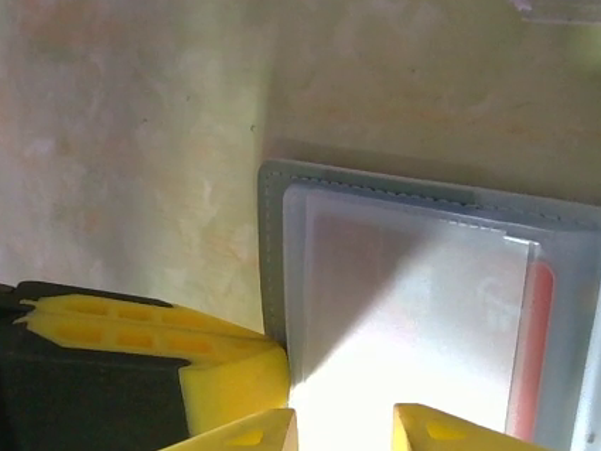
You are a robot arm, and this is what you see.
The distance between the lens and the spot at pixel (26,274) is 276 millimeters.
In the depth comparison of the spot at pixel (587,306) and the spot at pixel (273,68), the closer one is the spot at pixel (587,306).
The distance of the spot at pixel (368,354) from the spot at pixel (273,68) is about 74 millimeters.
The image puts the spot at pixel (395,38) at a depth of 115 millimeters.
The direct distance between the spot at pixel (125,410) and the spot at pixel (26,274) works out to 192 millimeters.
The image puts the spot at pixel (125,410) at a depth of 112 millimeters.
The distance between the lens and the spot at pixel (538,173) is 100 millimeters.
